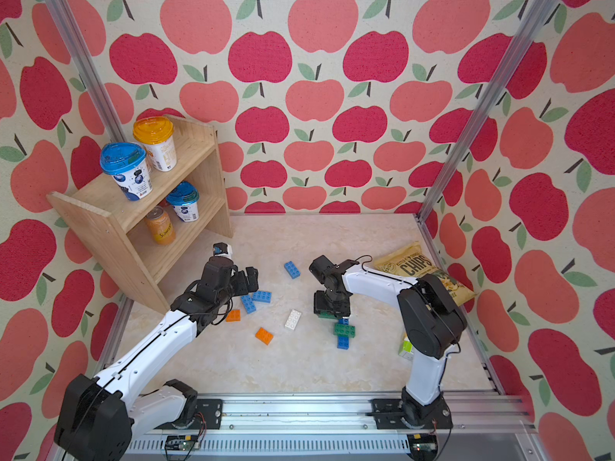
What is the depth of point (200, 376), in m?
0.82
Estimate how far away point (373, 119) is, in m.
0.96
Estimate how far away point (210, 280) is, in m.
0.62
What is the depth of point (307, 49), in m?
0.81
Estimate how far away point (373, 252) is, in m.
1.12
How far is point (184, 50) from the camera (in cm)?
79.8
